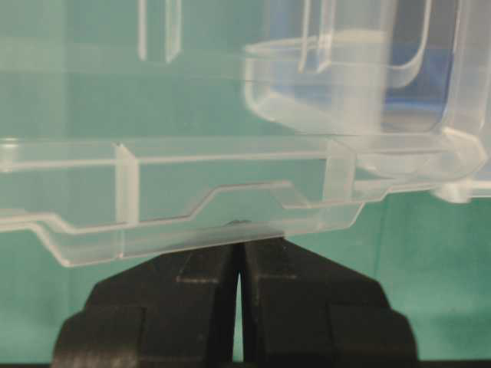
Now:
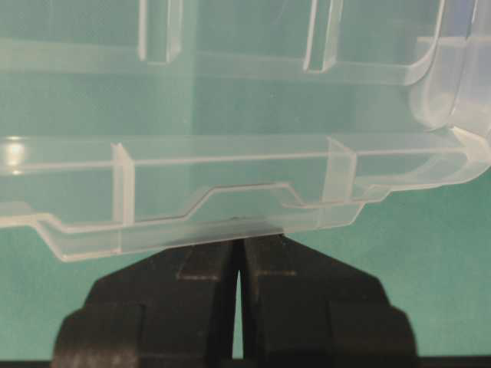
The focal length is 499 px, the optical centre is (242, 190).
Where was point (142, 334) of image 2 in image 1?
on the gripper
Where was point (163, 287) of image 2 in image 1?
on the gripper
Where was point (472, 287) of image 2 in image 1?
[312, 246]
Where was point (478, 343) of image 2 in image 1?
hidden
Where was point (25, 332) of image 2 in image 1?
out of view
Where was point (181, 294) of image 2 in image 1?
on the gripper
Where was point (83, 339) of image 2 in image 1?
on the gripper
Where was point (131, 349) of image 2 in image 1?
on the gripper
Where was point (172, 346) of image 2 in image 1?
on the gripper
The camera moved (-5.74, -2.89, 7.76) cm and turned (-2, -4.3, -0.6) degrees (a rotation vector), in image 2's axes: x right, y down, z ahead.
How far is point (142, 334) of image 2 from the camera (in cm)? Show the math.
Match in image 1: it moves with the camera, so can't triangulate
Depth ~ 7.3 cm
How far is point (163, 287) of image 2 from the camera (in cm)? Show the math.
Match in image 1: it moves with the camera, so can't triangulate
Depth ~ 8.6 cm
